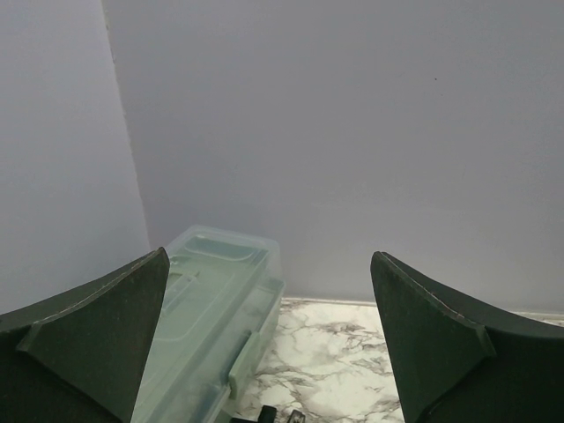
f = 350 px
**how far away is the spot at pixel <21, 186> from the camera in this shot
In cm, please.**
around 42.9 cm

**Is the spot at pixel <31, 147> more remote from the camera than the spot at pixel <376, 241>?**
no

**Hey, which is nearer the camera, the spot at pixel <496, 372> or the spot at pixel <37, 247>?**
the spot at pixel <496, 372>

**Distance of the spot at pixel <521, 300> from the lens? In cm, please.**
around 78.9 cm

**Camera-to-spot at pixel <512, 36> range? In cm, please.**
around 55.4 cm

